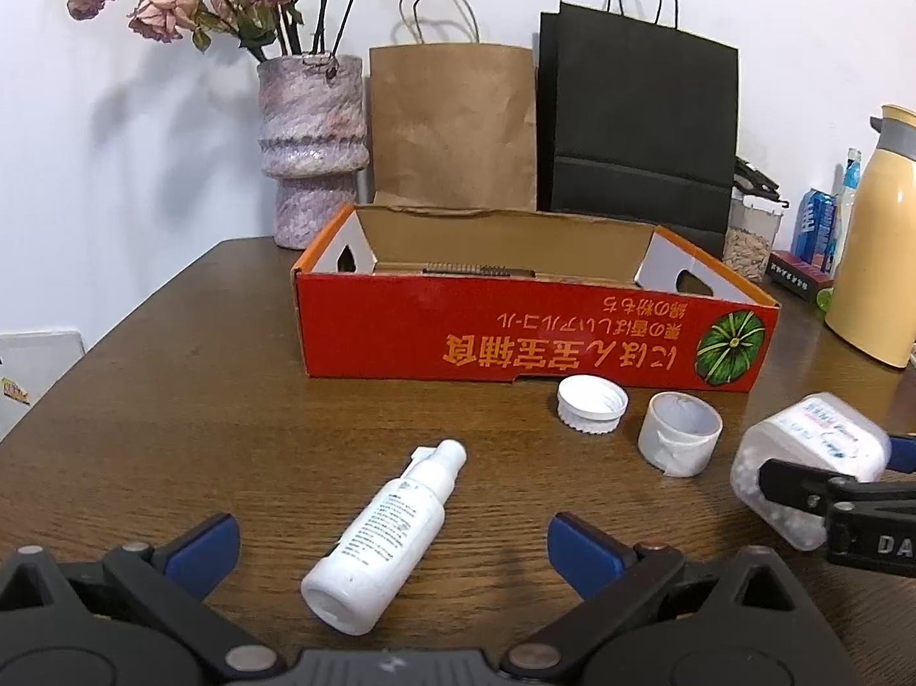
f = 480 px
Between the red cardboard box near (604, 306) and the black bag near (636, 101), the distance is 14.8 inches.
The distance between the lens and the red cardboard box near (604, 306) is 10.3 inches.
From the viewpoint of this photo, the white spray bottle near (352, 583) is 5.6 inches away.
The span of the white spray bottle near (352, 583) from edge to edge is 1.1 inches.
